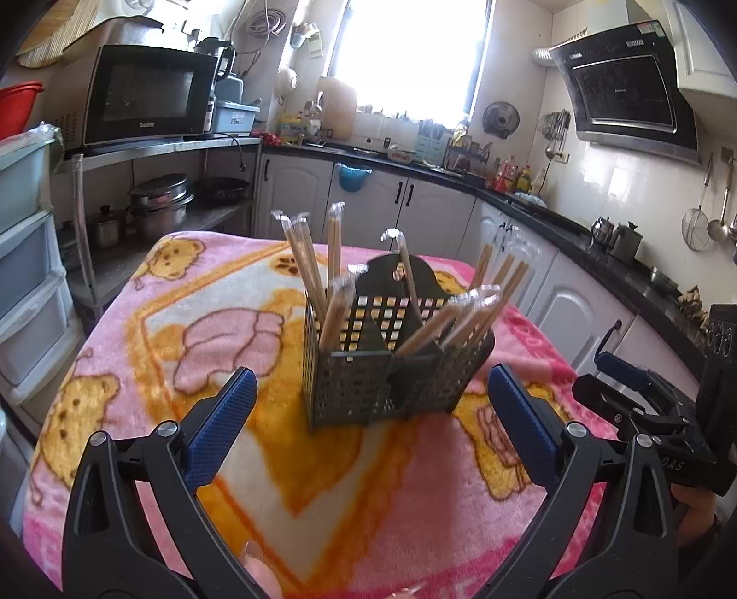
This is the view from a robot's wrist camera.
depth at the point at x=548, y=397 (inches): 14
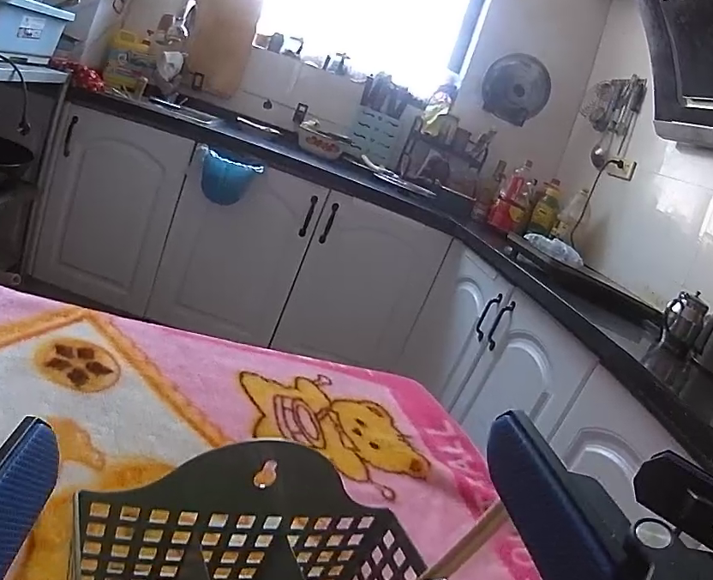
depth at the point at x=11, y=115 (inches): 51
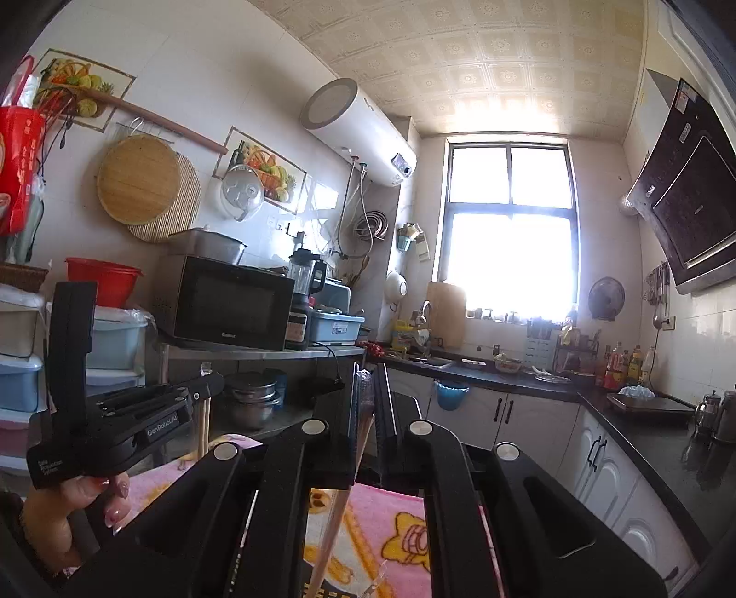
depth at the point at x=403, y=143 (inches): 67
